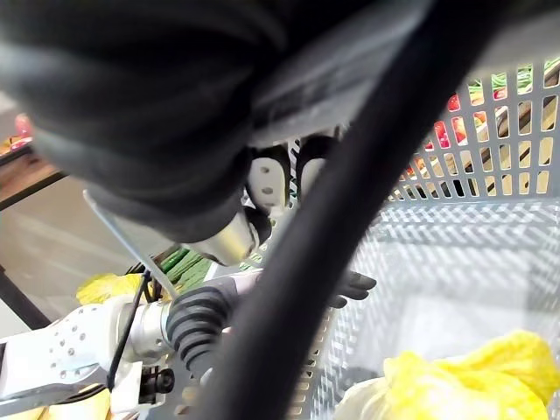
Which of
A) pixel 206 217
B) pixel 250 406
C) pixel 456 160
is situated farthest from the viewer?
pixel 456 160

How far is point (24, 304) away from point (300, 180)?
0.95 metres

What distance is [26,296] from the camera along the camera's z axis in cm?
76.0

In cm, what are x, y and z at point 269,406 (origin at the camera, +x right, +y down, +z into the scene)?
(-0.1, 3.3, 4.7)

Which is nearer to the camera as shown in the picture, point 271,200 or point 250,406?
point 250,406

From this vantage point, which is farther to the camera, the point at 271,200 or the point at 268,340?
the point at 271,200

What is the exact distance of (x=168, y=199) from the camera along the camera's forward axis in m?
0.07

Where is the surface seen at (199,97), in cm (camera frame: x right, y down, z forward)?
(-1.5, -2.5, 5.4)

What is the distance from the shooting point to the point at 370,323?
0.31 metres

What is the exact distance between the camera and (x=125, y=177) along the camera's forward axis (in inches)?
2.43

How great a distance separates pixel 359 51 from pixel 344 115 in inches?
0.50

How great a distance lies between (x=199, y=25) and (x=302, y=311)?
2.23 inches

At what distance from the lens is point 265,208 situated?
0.10 metres

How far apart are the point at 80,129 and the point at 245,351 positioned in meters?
0.05

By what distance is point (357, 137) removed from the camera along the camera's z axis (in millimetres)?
48

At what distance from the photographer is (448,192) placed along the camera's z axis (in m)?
0.30

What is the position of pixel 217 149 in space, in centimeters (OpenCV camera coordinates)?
(-1.3, -1.7, 6.1)

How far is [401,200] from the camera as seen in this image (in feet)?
1.15

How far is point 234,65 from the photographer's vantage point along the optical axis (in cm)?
5.6

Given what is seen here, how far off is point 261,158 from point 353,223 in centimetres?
4.3

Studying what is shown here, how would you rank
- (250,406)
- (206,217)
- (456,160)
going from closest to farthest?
(250,406)
(206,217)
(456,160)

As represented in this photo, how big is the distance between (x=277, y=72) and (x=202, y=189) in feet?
0.11

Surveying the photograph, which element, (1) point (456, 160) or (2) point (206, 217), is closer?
(2) point (206, 217)
